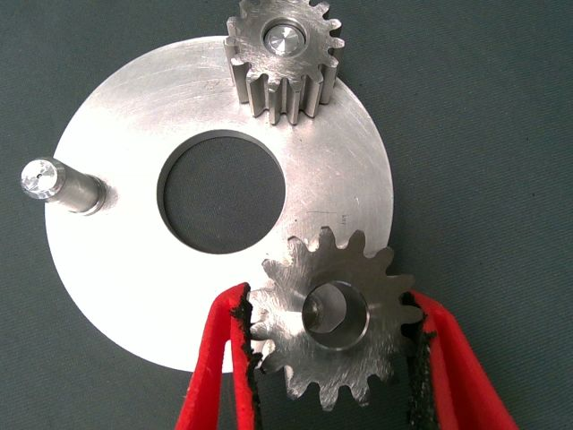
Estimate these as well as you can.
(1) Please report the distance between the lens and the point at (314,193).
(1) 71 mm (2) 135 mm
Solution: 2
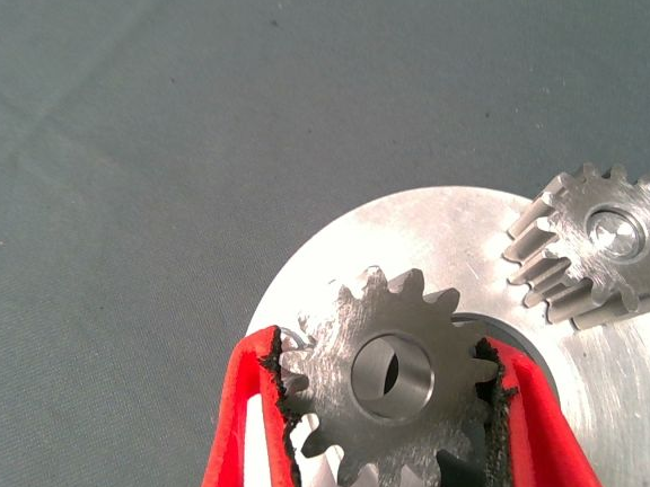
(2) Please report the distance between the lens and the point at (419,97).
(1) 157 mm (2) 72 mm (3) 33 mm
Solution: 1
